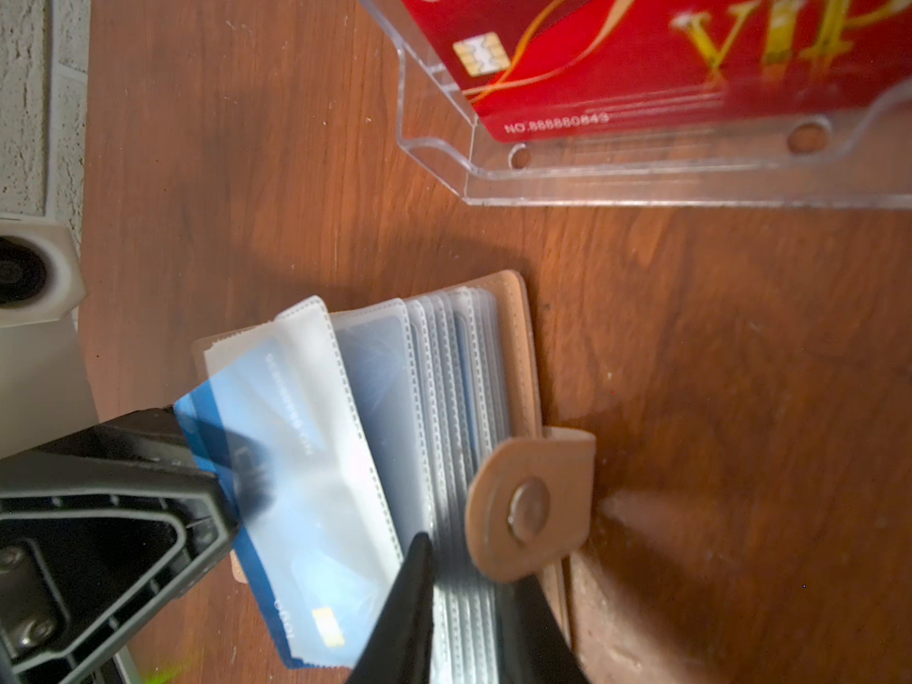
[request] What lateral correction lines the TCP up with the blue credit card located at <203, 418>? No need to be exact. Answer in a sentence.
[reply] The horizontal offset in the image from the tool tip to the blue credit card located at <203, 418> is 9 cm left.
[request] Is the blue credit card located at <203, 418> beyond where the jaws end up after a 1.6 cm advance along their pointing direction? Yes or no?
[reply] yes
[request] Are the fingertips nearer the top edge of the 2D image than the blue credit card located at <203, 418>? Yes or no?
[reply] No.
